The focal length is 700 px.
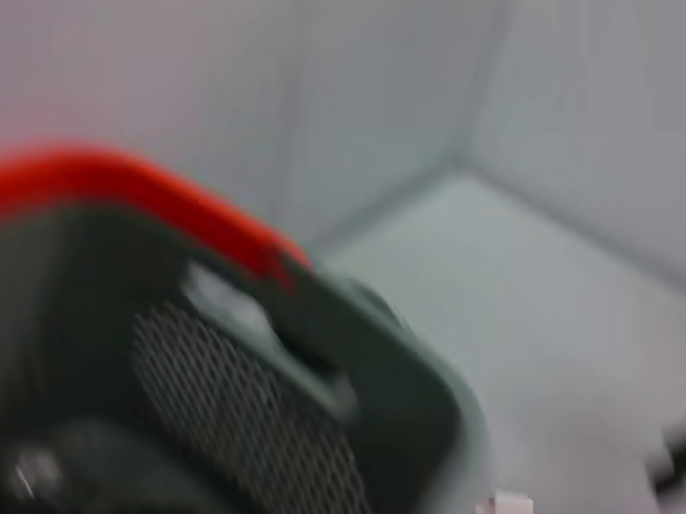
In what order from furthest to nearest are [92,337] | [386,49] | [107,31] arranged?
1. [386,49]
2. [92,337]
3. [107,31]

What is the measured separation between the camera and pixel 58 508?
0.353 metres

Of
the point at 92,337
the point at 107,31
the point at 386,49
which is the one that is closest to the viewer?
the point at 107,31

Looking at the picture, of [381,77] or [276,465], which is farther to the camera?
[381,77]

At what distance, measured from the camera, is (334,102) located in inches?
22.64

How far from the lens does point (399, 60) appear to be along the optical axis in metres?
0.632

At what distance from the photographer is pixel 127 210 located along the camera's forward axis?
0.374m

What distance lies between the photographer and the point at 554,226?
82.4cm

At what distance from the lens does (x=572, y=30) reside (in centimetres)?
75.1

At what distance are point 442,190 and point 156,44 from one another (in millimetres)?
491

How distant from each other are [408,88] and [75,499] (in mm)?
468

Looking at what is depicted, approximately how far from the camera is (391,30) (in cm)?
59.3

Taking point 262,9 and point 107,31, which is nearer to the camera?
point 107,31

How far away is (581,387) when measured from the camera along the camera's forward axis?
60.7cm

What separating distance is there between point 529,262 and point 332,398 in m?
0.446

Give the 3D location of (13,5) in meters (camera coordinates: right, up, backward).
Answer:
(-0.146, 0.112, -0.312)

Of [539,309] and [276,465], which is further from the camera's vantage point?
[539,309]

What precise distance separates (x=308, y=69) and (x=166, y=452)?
0.949ft

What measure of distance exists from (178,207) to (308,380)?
0.113 m

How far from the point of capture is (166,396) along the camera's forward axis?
42.6 cm

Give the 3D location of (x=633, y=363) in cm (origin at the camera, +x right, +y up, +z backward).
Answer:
(26.8, -9.9, -65.1)

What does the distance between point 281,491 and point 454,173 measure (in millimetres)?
558

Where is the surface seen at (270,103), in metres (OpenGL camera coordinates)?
(-0.052, 0.111, -0.504)
